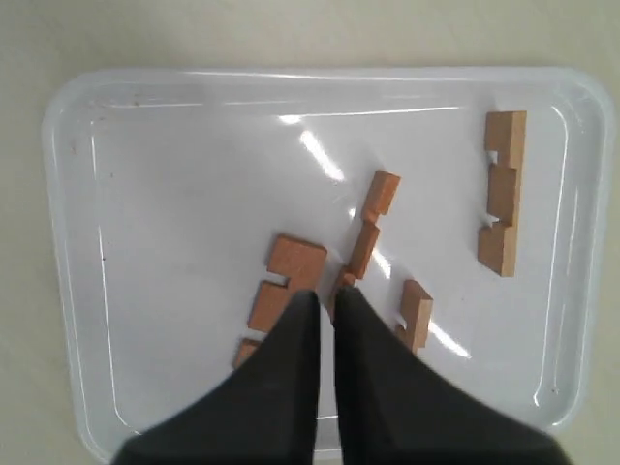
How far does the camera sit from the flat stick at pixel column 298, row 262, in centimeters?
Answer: 22.8 centimeters.
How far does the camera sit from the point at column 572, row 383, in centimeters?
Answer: 26.7 centimeters.
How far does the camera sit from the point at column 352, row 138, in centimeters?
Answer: 22.6 centimeters.
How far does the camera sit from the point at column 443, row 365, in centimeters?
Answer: 25.8 centimeters.
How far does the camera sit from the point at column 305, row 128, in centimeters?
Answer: 22.2 centimeters.
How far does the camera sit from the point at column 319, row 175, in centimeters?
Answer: 22.8 centimeters.
